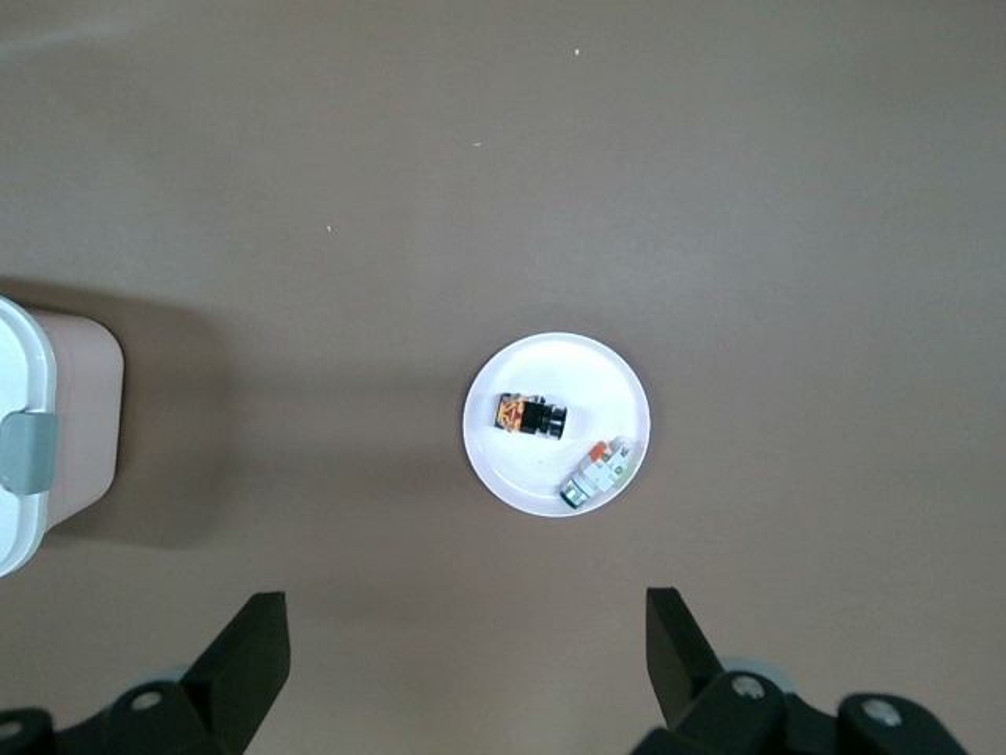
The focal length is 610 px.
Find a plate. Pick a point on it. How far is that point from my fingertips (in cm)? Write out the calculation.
Where the fingertips would meet: pixel (466, 601), depth ≈ 16.4 cm
Plate: pixel (568, 368), depth ≈ 61.2 cm
Ahead = object depth - fingertip depth = 61.2 - 16.4 = 44.8 cm
Right of the fingertips ≈ 7.3 cm
Down from the fingertips ≈ -7.1 cm
Straight-line distance = √(ahead² + right² + down²) = √(44.8² + 7.3² + (-7.1)²) = 45.9 cm
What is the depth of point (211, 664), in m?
0.115
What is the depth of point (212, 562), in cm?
64.2
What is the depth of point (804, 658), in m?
0.643
